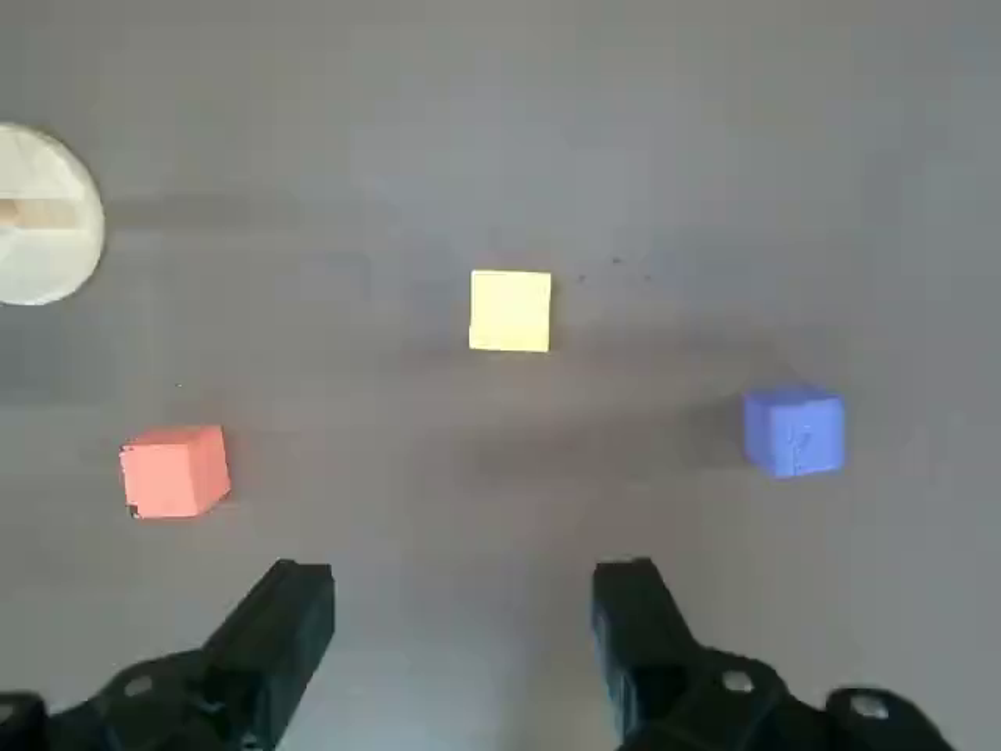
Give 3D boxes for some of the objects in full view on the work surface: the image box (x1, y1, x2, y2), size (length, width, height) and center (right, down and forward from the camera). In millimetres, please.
1. blue cube: [743, 385, 845, 479], [66, 60, 66], [240, 40, 503] mm
2. red cube: [119, 426, 231, 518], [64, 61, 69], [-275, 77, 524] mm

